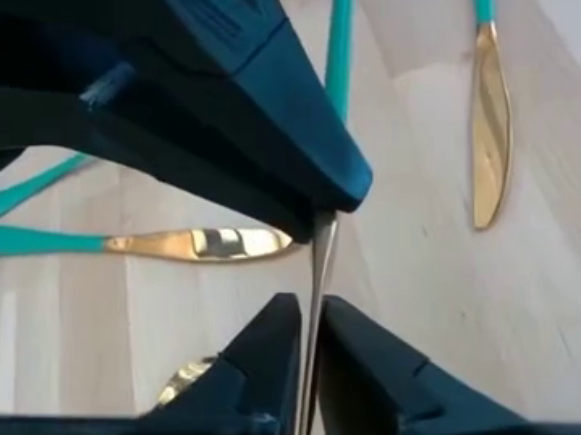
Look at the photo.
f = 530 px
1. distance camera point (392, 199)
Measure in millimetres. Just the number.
292
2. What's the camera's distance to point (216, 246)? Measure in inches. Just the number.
12.0
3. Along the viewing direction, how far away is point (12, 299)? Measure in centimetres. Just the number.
32.8
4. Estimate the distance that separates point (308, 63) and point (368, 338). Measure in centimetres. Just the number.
5.4
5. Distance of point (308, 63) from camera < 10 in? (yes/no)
yes
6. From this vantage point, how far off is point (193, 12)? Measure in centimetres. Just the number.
8.3
